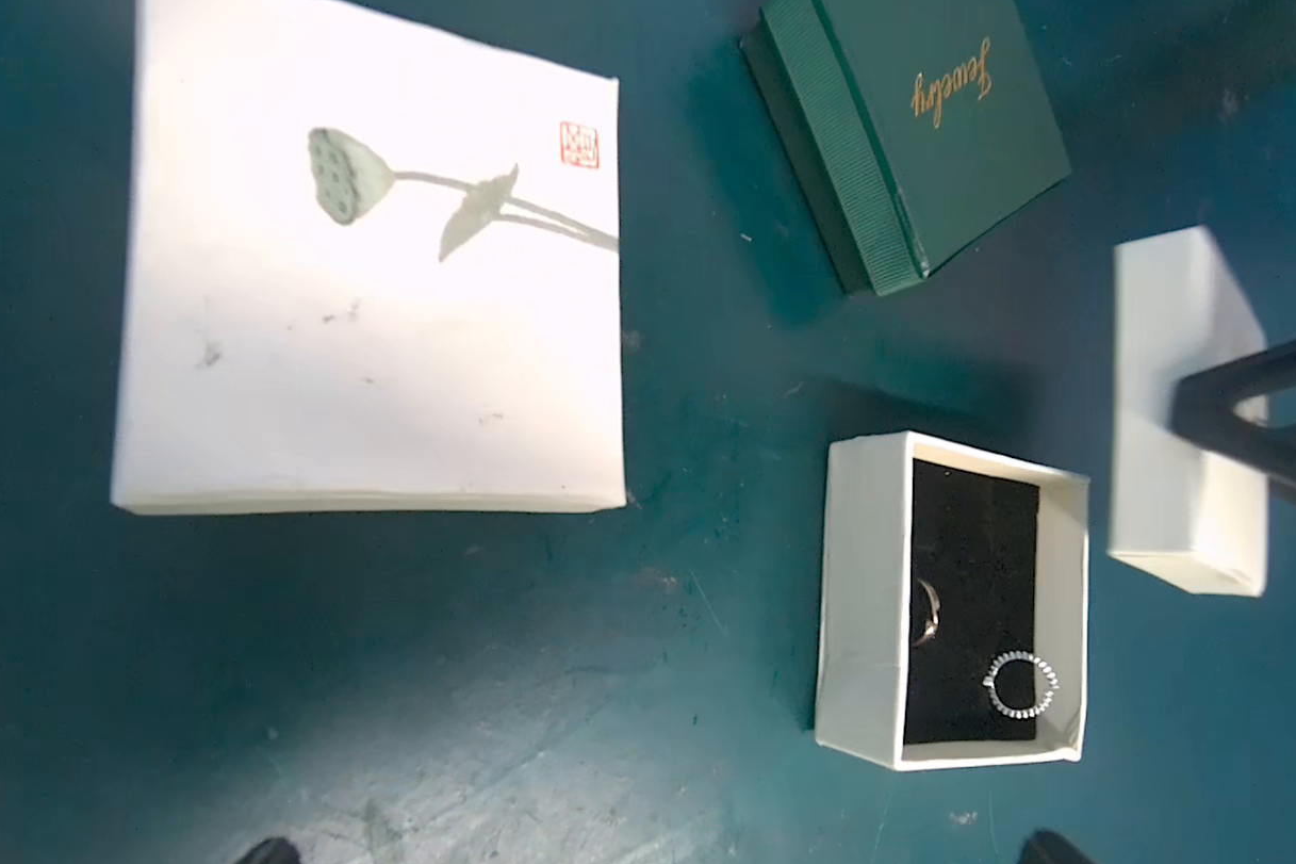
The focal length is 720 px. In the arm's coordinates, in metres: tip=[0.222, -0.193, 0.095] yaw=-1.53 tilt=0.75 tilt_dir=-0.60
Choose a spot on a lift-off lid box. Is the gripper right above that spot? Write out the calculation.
Lift-off lid box: pixel (860, 592)
Where the gripper would land: (486, 694)
Gap right in the image ≈ 0.102 m
Gap up in the image ≈ 0.018 m
Image right, in the arm's axes = (cos(yaw), sin(yaw)) = (cos(-1.53), sin(-1.53)) = (0.041, -0.999)
Image up, in the arm's axes = (-sin(yaw), cos(yaw)) = (0.999, 0.041)
Move = gap right * image right + gap up * image up = 0.102 * (0.041, -0.999) + 0.018 * (0.999, 0.041) = (0.022, -0.101) m
Goal = tip + move = (0.222, -0.193) + (0.022, -0.101) = (0.244, -0.294) m
Length of the move = sqrt(0.022^2 + (-0.101)^2) = 0.103 m
Lined up (within 0.02 m)? 0.103 >= 0.02, so no
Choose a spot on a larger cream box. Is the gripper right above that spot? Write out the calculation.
Larger cream box: pixel (370, 250)
Where the gripper would land: (486, 694)
Gap right in the image ≈ -0.034 m
Gap up in the image ≈ 0.083 m
Image right, in the arm's axes = (cos(yaw), sin(yaw)) = (cos(-1.53), sin(-1.53)) = (0.041, -0.999)
Image up, in the arm's axes = (-sin(yaw), cos(yaw)) = (0.999, 0.041)
Move = gap right * image right + gap up * image up = -0.034 * (0.041, -0.999) + 0.083 * (0.999, 0.041) = (0.082, 0.037) m
Goal = tip + move = (0.222, -0.193) + (0.082, 0.037) = (0.304, -0.156) m
Length of the move = sqrt(0.082^2 + 0.037^2) = 0.090 m
Lined up (within 0.02 m)? 0.090 >= 0.02, so no
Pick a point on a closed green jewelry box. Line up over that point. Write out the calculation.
Closed green jewelry box: pixel (911, 104)
Where the gripper would land: (486, 694)
Gap right in the image ≈ 0.105 m
Gap up in the image ≈ 0.145 m
Image right, in the arm's axes = (cos(yaw), sin(yaw)) = (cos(-1.53), sin(-1.53)) = (0.041, -0.999)
Image up, in the arm's axes = (-sin(yaw), cos(yaw)) = (0.999, 0.041)
Move = gap right * image right + gap up * image up = 0.105 * (0.041, -0.999) + 0.145 * (0.999, 0.041) = (0.149, -0.099) m
Goal = tip + move = (0.222, -0.193) + (0.149, -0.099) = (0.371, -0.292) m
Length of the move = sqrt(0.149^2 + (-0.099)^2) = 0.179 m
Lined up to begin with (within 0.02 m)? 0.179 >= 0.02, so no
